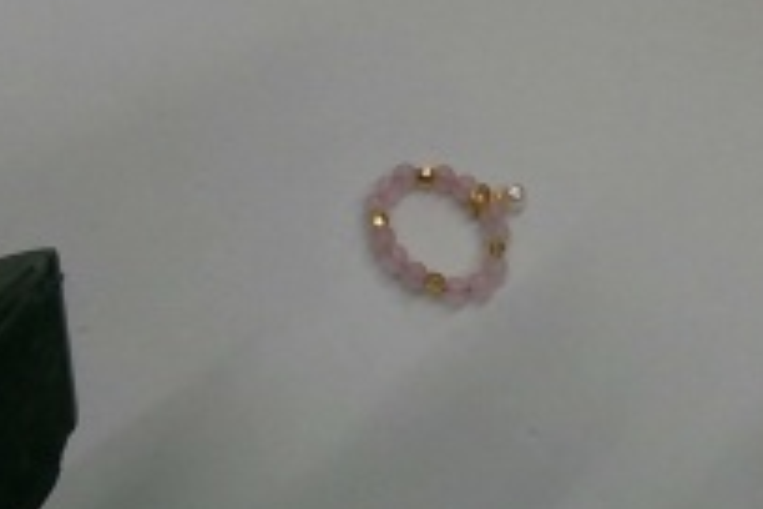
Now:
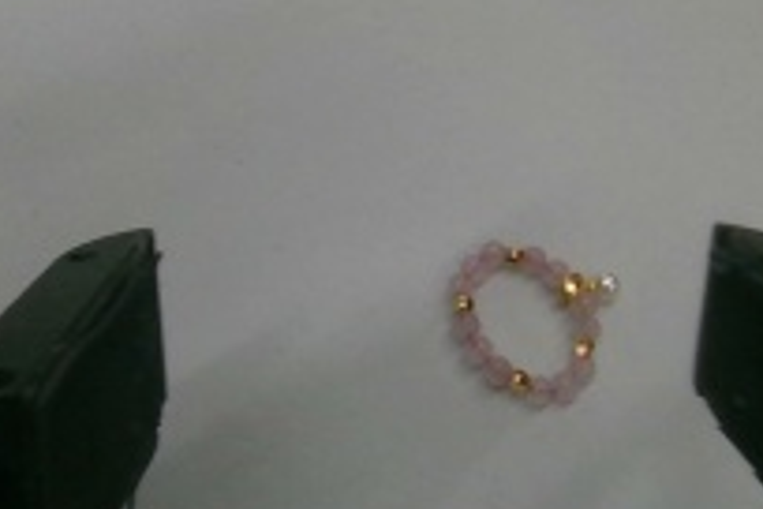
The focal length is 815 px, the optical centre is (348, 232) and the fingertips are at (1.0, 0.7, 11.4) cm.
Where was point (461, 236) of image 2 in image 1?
[374, 162]
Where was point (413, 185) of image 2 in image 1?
[326, 121]
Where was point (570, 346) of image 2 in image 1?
[483, 250]
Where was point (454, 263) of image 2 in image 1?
[368, 186]
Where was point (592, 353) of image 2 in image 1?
[504, 254]
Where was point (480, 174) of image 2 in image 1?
[389, 106]
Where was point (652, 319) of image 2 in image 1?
[559, 220]
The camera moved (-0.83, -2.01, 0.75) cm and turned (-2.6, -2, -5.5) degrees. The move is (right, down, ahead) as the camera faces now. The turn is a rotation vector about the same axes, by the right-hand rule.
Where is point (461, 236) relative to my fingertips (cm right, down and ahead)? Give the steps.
Match in image 1: (374, 162)
Lens distortion: small
Corrected for the turn = (374, 162) rotated by (2.6, 2, 5.5) degrees = (411, 129)
Shift in y = 129 - 236 = -107 px
Pixels from centre = 129 - 232 = -103 px
Depth = (focal length × move down - pixels from centre × move ahead) / shift = (815 × (-2.01) - (-103) × 0.75) / (-107) = (-1638.15 - (-77.25)) / (-107) = -1560.9 / (-107) = 14.6 cm
Right of the camera = (x - centre x) × depth / focal length = (461 - 348) × 14.6 / 815 = 2.0 cm
Down from the camera = (y - centre y) × depth / focal length = (236 - 232) × 14.6 / 815 = 0.1 cm
From the fingertips = (right, down, depth) - fingertips = (2.0, 0.1, 14.6) - (1.0, 0.7, 11.4) = (1.0, -0.6, 3.2) cm
Between the fingers? no
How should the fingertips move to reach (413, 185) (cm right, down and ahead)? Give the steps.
Match in image 1: (326, 121)
Lens distortion: small
Corrected for the turn = (326, 121) rotated by (2.6, 2, 5.5) degrees = (367, 83)
Shift in y = 83 - 185 = -102 px
Pixels from centre = 83 - 232 = -149 px
Depth = (focal length × move down - pixels from centre × move ahead) / shift = (815 × (-2.01) - (-149) × 0.75) / (-102) = (-1638.15 - (-111.75)) / (-102) = -1526.4 / (-102) = 15.0 cm
Right of the camera = (x - centre x) × depth / focal length = (413 - 348) × 15.0 / 815 = 1.2 cm
Down from the camera = (y - centre y) × depth / focal length = (185 - 232) × 15.0 / 815 = -0.9 cm
From the fingertips = (right, down, depth) - fingertips = (1.2, -0.9, 15.0) - (1.0, 0.7, 11.4) = (0.2, -1.6, 3.6) cm
Between the fingers? no
